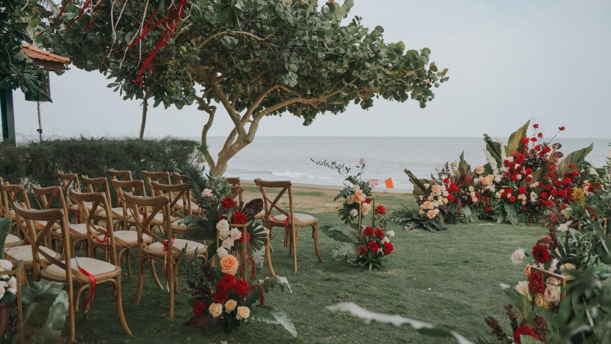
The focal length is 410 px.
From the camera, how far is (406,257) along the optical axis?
181 inches

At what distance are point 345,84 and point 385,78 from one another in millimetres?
742

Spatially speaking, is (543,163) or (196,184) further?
(543,163)

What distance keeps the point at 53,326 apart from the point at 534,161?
24.6 feet

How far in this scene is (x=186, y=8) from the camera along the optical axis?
4844 millimetres

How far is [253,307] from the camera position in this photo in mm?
2615

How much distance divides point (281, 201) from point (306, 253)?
3996 millimetres

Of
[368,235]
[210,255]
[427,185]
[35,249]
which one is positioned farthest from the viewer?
[427,185]

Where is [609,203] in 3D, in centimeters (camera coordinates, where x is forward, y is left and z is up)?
(292, -216, -22)

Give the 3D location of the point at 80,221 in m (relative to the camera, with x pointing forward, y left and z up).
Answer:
(4.31, 2.36, -0.52)

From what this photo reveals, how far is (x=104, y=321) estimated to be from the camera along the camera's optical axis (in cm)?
280

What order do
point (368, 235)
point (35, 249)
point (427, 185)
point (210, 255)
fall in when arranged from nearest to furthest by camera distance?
point (35, 249) → point (210, 255) → point (368, 235) → point (427, 185)

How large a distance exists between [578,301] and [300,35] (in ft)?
18.8

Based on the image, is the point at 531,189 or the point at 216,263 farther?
the point at 531,189

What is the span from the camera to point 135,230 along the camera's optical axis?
4.60m

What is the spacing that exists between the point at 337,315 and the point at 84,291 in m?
1.75

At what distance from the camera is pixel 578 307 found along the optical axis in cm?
123

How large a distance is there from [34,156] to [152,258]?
3.30 metres

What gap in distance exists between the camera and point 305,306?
313 cm

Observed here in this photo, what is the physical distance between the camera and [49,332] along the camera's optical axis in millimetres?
1312

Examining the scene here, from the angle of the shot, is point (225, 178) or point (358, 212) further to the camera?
point (358, 212)

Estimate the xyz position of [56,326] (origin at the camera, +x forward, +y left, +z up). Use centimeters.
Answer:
(133, 80, -50)

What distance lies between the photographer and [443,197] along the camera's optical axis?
641 cm
